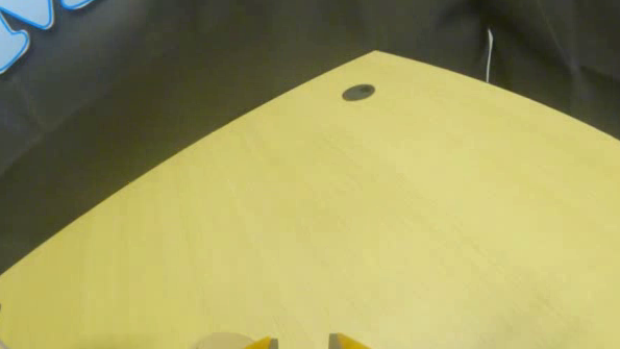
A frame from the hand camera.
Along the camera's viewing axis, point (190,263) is 34.8 centimeters out.
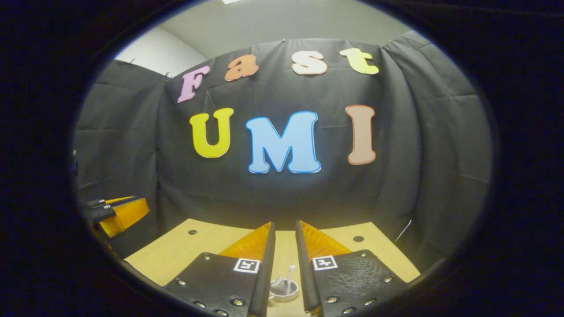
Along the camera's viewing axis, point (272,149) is 65.2 centimeters out.
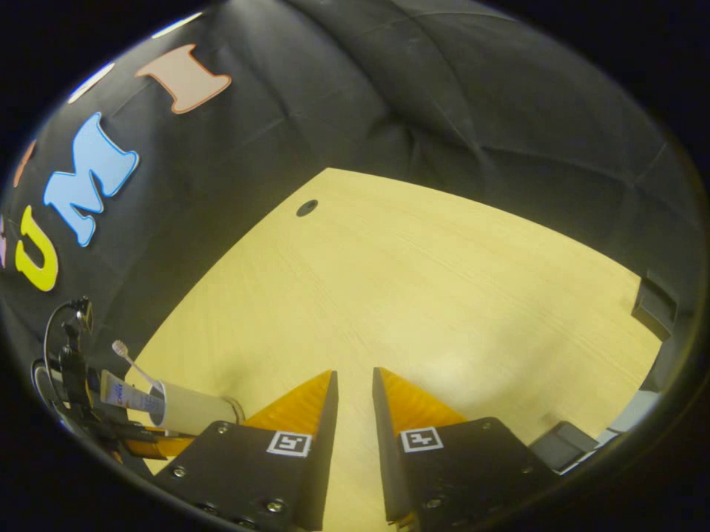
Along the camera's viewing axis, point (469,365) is 17.2 centimeters out.
